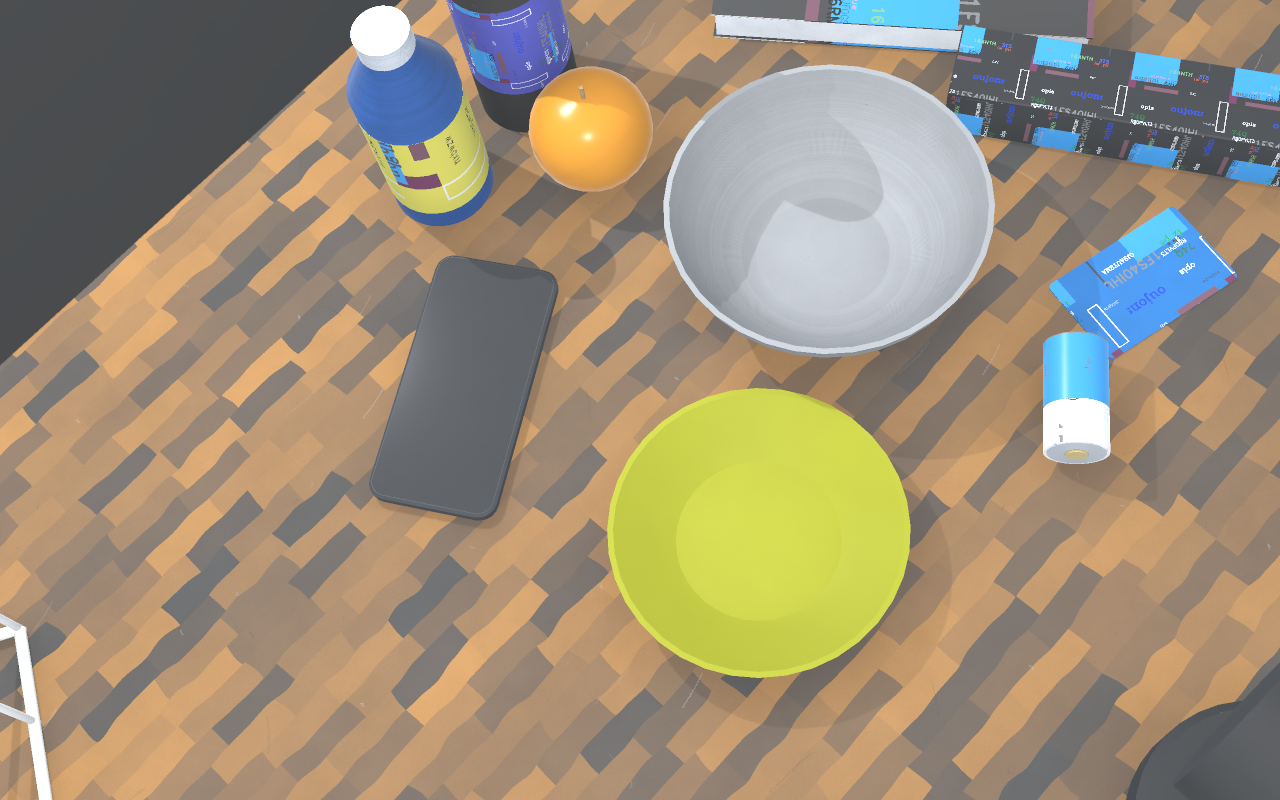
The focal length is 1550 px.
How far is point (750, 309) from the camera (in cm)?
83.9
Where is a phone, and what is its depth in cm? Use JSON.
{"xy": [465, 388], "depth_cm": 84.5}
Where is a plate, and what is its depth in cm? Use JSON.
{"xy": [758, 532], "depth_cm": 80.2}
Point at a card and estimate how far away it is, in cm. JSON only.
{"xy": [1143, 281], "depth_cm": 83.7}
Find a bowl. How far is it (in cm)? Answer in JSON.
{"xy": [829, 210], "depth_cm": 86.9}
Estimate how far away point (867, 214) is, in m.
0.87
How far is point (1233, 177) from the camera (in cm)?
85.4
